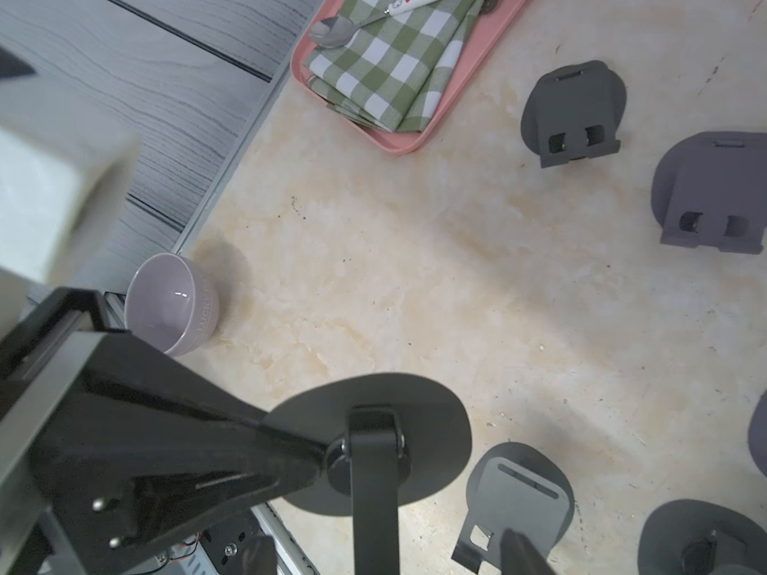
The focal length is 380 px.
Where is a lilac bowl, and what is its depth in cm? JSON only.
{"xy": [172, 305], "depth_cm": 47.4}
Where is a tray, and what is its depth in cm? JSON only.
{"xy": [384, 144], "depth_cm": 40.6}
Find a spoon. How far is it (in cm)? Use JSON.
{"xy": [330, 32], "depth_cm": 42.4}
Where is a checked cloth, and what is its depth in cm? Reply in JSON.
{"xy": [384, 46], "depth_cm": 40.5}
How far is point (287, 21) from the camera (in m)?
0.487
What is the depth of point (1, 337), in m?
0.108
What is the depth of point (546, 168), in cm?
34.1
